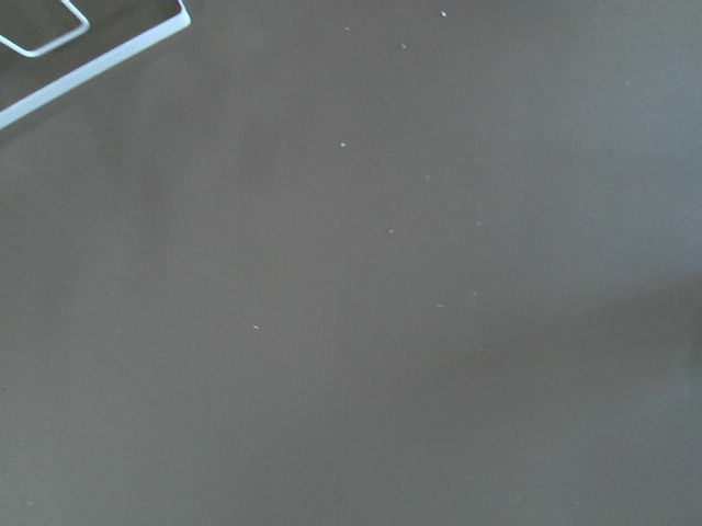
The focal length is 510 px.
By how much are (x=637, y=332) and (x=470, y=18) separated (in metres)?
0.241

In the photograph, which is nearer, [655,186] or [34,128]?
[34,128]

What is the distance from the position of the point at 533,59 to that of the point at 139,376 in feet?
1.099

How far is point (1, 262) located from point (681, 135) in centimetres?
46.0

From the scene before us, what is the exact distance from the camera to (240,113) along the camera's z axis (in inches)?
13.14

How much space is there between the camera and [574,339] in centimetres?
34.5

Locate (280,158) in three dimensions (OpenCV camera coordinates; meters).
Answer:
(-0.047, -0.071, 0.335)

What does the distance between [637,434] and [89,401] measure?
14.42 inches

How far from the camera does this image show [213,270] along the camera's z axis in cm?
33.3

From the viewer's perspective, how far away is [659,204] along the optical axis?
34.8cm

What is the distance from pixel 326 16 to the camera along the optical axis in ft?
1.104

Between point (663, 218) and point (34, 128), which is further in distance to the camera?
point (663, 218)

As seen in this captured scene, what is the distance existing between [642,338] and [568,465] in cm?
10.0

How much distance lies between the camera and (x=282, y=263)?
33.5 cm

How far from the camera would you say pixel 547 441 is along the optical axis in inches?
13.55

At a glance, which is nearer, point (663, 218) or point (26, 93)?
point (26, 93)

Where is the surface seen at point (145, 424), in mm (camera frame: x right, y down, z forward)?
(-134, 103, 331)

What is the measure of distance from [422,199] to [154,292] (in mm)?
186

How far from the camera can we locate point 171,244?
33.2 centimetres

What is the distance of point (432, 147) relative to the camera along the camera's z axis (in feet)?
1.116

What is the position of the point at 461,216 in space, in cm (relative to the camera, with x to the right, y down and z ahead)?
(7.3, -3.3, 34.1)
